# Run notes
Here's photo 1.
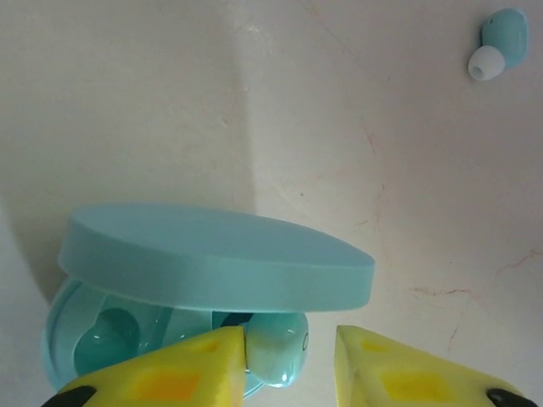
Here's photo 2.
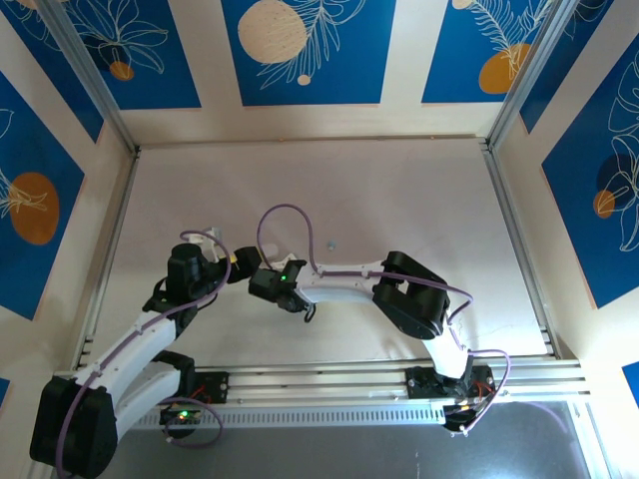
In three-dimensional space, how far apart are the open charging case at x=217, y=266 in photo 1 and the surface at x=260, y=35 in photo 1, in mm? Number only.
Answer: 77
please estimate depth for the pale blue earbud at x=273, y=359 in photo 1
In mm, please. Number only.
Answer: 84
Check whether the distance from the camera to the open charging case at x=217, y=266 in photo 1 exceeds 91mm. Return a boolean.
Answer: False
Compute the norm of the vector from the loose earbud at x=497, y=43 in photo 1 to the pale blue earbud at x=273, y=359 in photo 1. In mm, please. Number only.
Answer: 139
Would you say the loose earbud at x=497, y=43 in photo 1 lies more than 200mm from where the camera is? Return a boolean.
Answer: False
